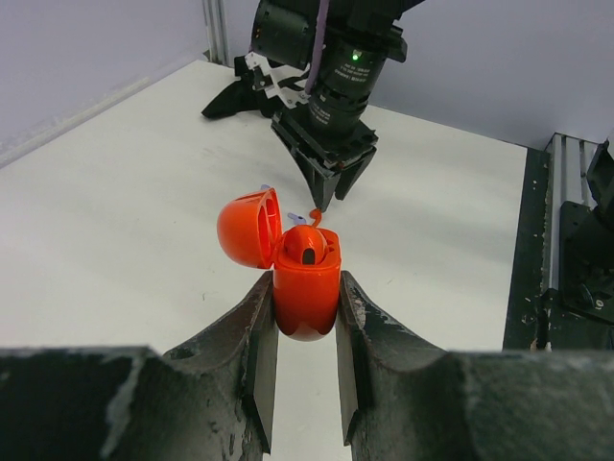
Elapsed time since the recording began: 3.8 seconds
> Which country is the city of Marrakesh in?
Morocco
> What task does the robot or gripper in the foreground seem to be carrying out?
It seems to be handling a small, rounded object held between or just in front of its fingers.
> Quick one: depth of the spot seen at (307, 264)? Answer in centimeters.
10.6 centimeters
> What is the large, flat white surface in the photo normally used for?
It is normally used as a tabletop for placing and working on things.
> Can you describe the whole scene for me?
Two dark gripper fingers reach over a white tabletop, with a glossy orange, rounded object that has an open part at their tips. A black robot arm stands at the far side of the table, with a few small items near its end. Pale walls are in the background, and more dark equipment and metal rails are on the right.
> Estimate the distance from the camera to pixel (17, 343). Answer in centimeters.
35.9 centimeters
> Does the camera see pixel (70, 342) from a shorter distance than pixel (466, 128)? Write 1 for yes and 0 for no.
1
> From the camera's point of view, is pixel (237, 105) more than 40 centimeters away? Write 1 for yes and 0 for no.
1
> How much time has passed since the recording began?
3.8 seconds have passed since the recording began.
